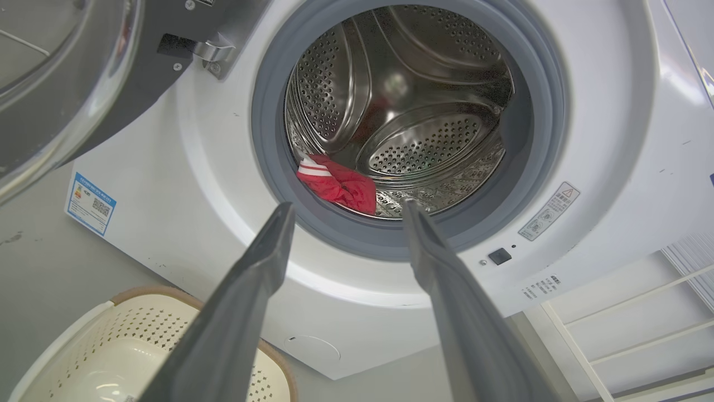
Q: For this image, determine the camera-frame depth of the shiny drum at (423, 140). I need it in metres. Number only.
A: 0.695
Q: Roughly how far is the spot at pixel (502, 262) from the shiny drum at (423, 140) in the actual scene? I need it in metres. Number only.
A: 0.395
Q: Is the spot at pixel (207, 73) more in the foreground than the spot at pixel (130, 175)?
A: yes
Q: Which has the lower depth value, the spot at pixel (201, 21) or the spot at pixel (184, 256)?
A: spot at pixel (201, 21)
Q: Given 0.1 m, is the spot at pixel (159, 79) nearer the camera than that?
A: no
